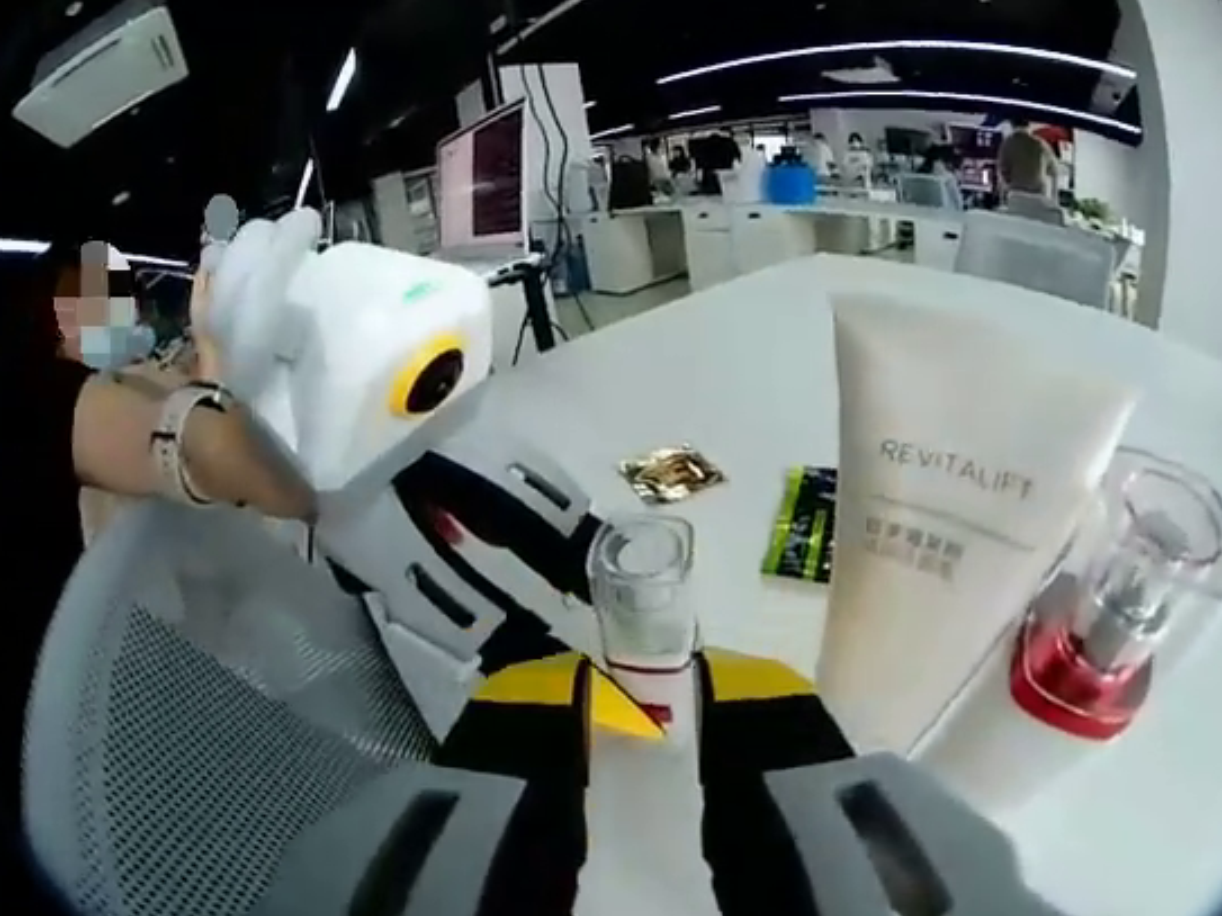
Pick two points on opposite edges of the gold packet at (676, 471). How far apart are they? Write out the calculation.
Physical span ≈ 6.2 cm
Edges: (633, 487), (707, 460)
Span in the image = √((707 − 633)² + (487 − 460)²) = 79 px
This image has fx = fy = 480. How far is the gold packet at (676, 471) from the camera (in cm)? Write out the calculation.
Depth = focal length × physical span ÷ span in the image = 480 × 6.2 ÷ 79 = 37.7 cm
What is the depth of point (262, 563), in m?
0.313
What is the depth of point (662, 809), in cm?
15.3
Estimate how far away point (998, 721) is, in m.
0.147
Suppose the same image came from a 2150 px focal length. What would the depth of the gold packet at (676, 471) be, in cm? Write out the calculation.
Depth = focal length × physical span ÷ span in the image = 2150 × 6.2 ÷ 79 = 168.7 cm
